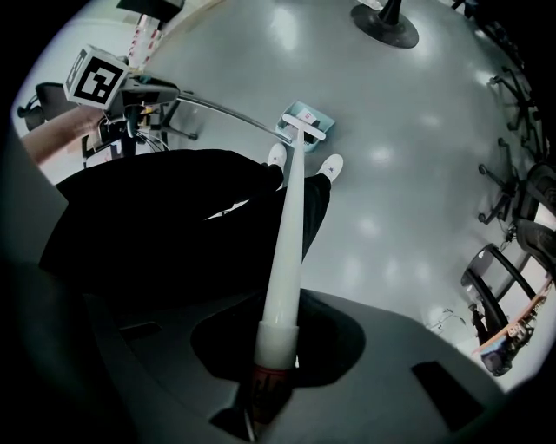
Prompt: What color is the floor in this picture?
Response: The floor is gray.

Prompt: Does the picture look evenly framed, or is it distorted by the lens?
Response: Strong fisheye distortion with dark corners.

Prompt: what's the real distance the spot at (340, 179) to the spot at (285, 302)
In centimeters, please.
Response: 78.3 cm

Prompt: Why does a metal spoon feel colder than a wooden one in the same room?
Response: Metal conducts heat away from your hand faster than wood does.

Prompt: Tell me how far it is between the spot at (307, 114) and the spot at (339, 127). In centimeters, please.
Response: 18.9 cm or so.

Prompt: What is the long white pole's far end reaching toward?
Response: Its far end is over a small light-blue, box-like object on the floor.

